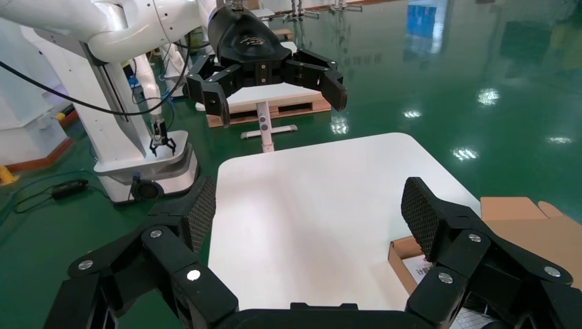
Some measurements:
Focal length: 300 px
If I'm looking through this camera, how far away is the point at [388, 274]? Answer in meters. Roughly is fine.
0.53 metres.

Which is more close to camera, the point at [397, 299] or the point at [494, 248]?
The point at [494, 248].

Along the viewing direction, how far away is the point at [306, 180]? Answer in meters. Roughly is fine.
0.77 metres.

What distance separates the point at [311, 255] from the camera? Answer in meters. Roughly is fine.
0.57 metres.

So how far away from us is the point at [438, 308] in this picture? Answer in meters. Roughly is fine.
0.07 metres.

How far away does the point at [283, 168] sit from the point where this was shot? Answer in meters. Roughly is fine.
0.82 metres.

